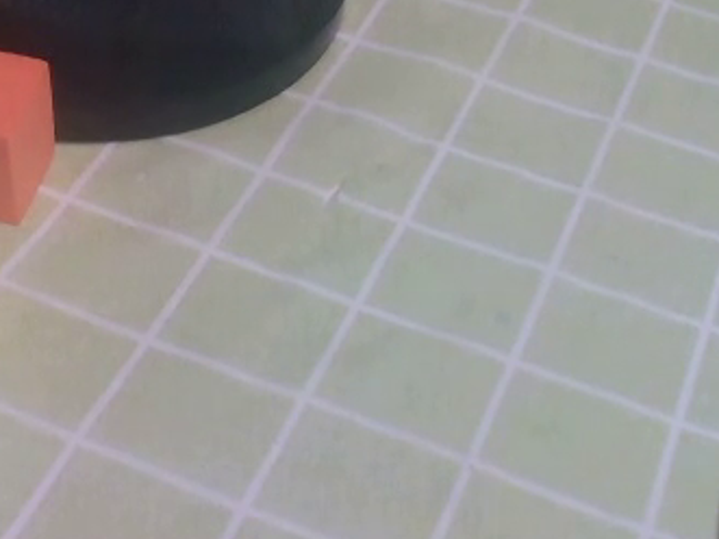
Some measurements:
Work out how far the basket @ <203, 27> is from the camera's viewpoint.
427 millimeters
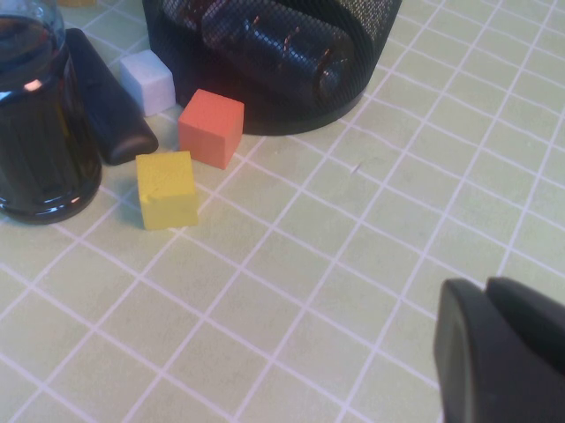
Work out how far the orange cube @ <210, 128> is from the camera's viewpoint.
373 millimeters
